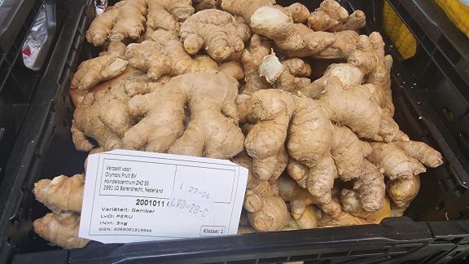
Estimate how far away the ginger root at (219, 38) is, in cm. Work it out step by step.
Endpoints: (179, 35), (251, 35)
Real size ≈ 6.9 cm
Apparent size = 251 - 179 = 72 px
Focal length ≈ 340 px
Depth = focal length · real size / apparent size = 340 · 6.9 / 72 = 32.6 cm
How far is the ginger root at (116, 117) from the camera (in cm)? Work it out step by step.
Endpoints: (73, 118), (167, 79)
Real size ≈ 9.2 cm
Apparent size = √((167 - 73)² + (118 - 79)²) = 102 px
Depth = focal length · real size / apparent size = 340 · 9.2 / 102 = 30.7 cm
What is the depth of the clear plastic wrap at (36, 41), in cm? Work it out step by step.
Endpoints: (44, 5), (28, 68)
Real size ≈ 6.9 cm
Apparent size = √((44 - 28)² + (68 - 5)²) = 65 px
Depth = focal length · real size / apparent size = 340 · 6.9 / 65 = 36.1 cm
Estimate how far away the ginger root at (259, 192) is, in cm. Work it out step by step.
Endpoints: (244, 152), (268, 231)
Real size ≈ 6.5 cm
Apparent size = √((268 - 244)² + (231 - 152)²) = 83 px
Depth = focal length · real size / apparent size = 340 · 6.5 / 83 = 26.6 cm
